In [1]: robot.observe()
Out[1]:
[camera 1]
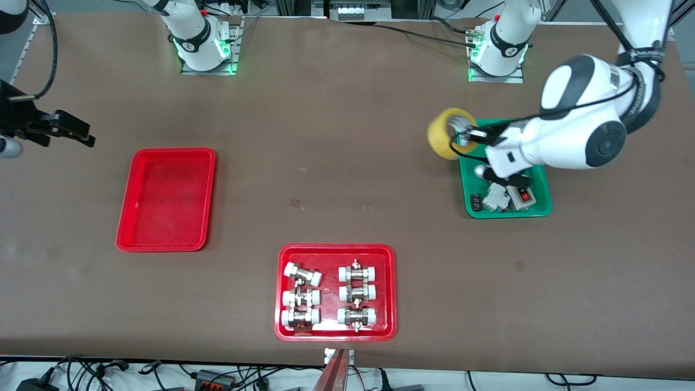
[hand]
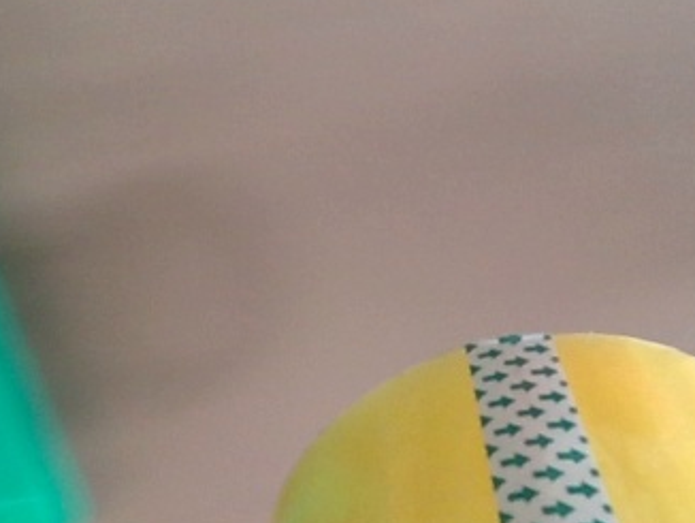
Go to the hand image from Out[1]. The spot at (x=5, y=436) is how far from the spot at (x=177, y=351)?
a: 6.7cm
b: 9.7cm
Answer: b
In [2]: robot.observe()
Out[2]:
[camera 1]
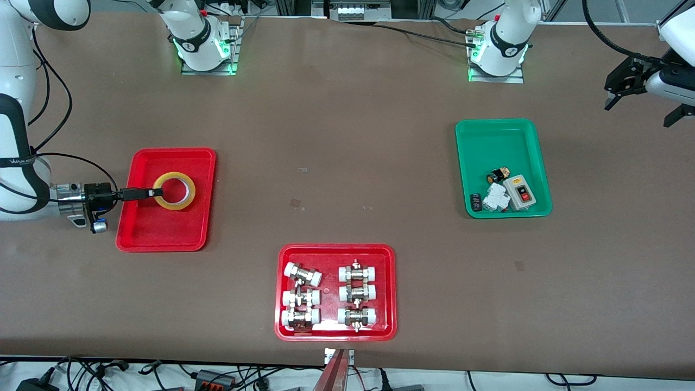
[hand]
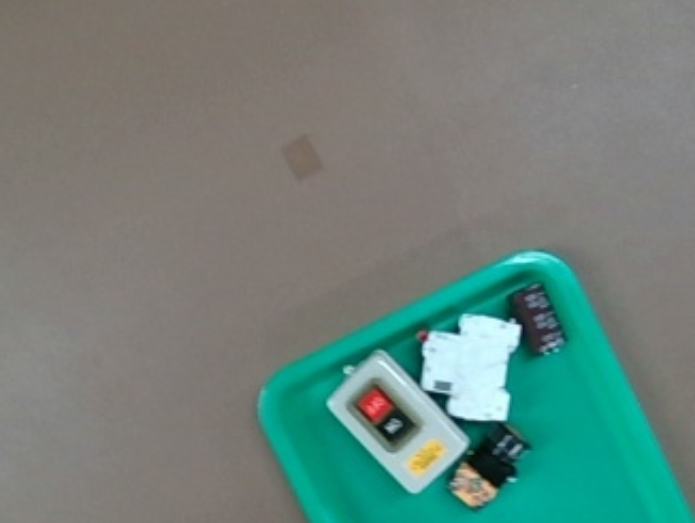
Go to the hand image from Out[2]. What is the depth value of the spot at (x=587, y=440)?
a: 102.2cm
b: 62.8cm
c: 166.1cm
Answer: b
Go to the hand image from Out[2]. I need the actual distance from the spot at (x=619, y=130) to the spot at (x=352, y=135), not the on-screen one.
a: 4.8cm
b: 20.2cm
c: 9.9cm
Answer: b
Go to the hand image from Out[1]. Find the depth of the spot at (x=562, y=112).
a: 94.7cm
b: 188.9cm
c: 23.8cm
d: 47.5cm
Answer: d
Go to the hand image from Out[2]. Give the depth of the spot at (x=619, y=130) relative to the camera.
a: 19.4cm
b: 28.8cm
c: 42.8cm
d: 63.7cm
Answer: d
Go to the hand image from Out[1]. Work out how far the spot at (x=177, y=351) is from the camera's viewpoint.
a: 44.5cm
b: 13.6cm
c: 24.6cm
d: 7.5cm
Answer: a
